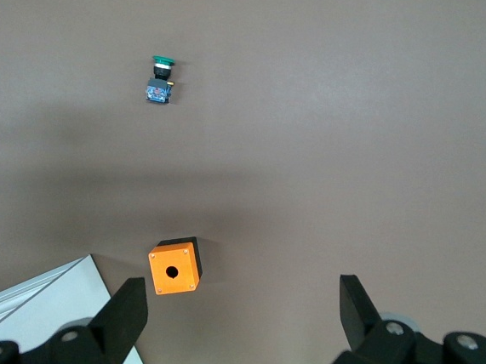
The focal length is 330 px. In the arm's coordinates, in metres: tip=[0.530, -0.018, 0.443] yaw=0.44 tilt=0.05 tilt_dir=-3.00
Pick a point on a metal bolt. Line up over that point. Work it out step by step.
Metal bolt: at (465, 341)
Going straight down, the gripper lands at: (268, 169)
Error right in the picture ≈ 0.072 m
Error up in the picture ≈ 0.014 m, after correcting for the viewing angle (in raw pixels, the point is below the landing spot)
Picture right, in the arm's axes = (cos(yaw), sin(yaw)) = (cos(0.44), sin(0.44)) = (0.905, 0.426)
Picture up, in the arm's axes = (-sin(yaw), cos(yaw)) = (-0.426, 0.905)
Move = error right × picture right + error up × picture up = 0.072 × (0.905, 0.426) + 0.014 × (-0.426, 0.905) = (0.059, 0.043) m
Target = tip + move = (0.530, -0.018) + (0.059, 0.043) = (0.589, 0.025) m
Length of the move = √(0.059² + 0.043²) = 0.073 m
Lined up already (within 0.02 m)? 0.073 ≥ 0.02, so no
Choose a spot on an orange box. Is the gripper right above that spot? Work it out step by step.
Orange box: at (174, 260)
Going straight down, the gripper lands at: (268, 169)
Error right in the picture ≈ -0.163 m
Error up in the picture ≈ -0.151 m
Picture right, in the arm's axes = (cos(yaw), sin(yaw)) = (cos(0.44), sin(0.44)) = (0.905, 0.426)
Picture up, in the arm's axes = (-sin(yaw), cos(yaw)) = (-0.426, 0.905)
Move = error right × picture right + error up × picture up = -0.163 × (0.905, 0.426) + (-0.151) × (-0.426, 0.905) = (-0.083, -0.206) m
Target = tip + move = (0.530, -0.018) + (-0.083, -0.206) = (0.447, -0.224) m
Length of the move = √((-0.083)² + (-0.206)²) = 0.222 m
Lined up (within 0.02 m)? 0.222 ≥ 0.02, so no
